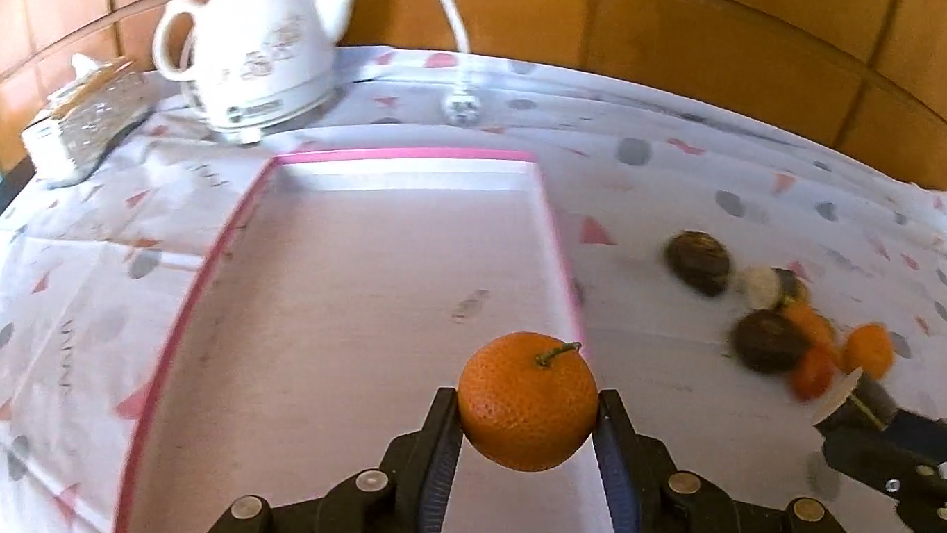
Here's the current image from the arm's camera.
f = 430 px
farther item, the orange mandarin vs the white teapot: the white teapot
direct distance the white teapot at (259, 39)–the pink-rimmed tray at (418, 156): 19.9 centimetres
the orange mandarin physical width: 3.7 centimetres
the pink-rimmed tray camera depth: 27.1 centimetres
